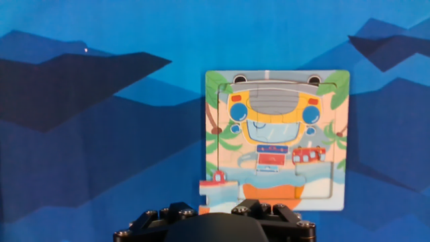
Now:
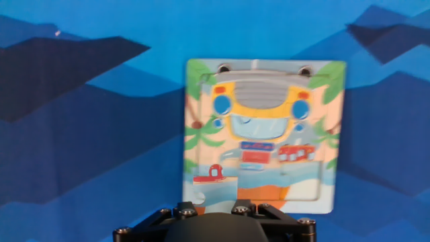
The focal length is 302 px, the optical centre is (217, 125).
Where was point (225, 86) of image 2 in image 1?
[241, 94]
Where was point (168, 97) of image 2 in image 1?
[188, 106]
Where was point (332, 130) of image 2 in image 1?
[341, 133]
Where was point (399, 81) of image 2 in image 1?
[399, 86]
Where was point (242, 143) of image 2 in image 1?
[258, 146]
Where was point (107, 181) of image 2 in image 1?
[133, 186]
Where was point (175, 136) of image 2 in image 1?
[196, 141]
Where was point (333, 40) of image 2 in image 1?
[338, 51]
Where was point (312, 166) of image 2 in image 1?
[324, 166]
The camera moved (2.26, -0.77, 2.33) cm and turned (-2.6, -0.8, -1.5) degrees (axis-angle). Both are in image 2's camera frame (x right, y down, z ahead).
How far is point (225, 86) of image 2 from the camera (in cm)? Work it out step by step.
Match in image 1: (241, 94)
Lens distortion: small
Without the rotation = (241, 94) rotated by (2.6, 0.8, 1.5) degrees = (246, 81)
Disparity in x = 246 - 225 = 21 px
Pixels from centre = 246 - 217 = 29 px
Depth = (focal length × move right - pixels from centre × move ahead) / disparity = (302 × 2.26 - 29 × 2.33) / 21 = (682.52 - 67.57) / 21 = 614.95 / 21 = 29.3 cm
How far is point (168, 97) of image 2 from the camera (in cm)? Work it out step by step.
Match in image 1: (188, 106)
Lens distortion: small
Without the rotation = (188, 106) rotated by (2.6, 0.8, 1.5) degrees = (193, 92)
Disparity in x = 193 - 168 = 25 px
Pixels from centre = 193 - 217 = -24 px
Depth = (focal length × move right - pixels from centre × move ahead) / disparity = (302 × 2.26 - (-24) × 2.33) / 25 = (682.52 - (-55.92)) / 25 = 738.44 / 25 = 29.5 cm
